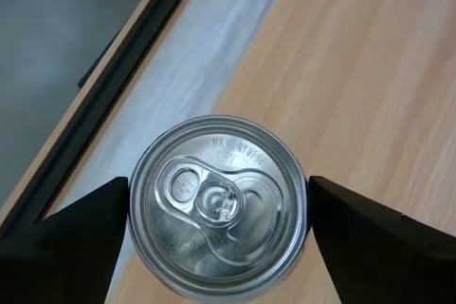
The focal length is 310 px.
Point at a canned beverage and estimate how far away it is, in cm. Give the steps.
Position in the image: (220, 210)
Edges: (131, 208), (305, 208)
Span in the image = 305 - 131 = 174 px
Actual span ≈ 5.0 cm
Distance from the camera = focal length × actual span / span in the image = 310 × 5.0 / 174 = 8.9 cm
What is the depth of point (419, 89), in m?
0.222
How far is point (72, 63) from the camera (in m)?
1.194
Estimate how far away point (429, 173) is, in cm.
20.6
